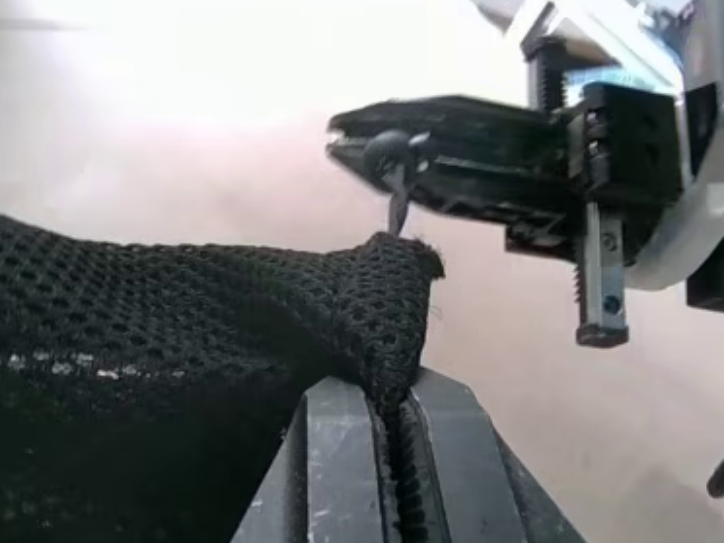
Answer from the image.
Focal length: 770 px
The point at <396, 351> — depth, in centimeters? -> 9.2 centimeters
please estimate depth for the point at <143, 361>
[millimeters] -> 104 millimeters
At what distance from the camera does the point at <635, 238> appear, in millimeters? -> 240 millimeters
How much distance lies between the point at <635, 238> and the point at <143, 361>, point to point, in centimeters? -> 17.8 centimeters
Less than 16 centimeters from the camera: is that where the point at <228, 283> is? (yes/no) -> Yes
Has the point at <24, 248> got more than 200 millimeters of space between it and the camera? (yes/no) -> No
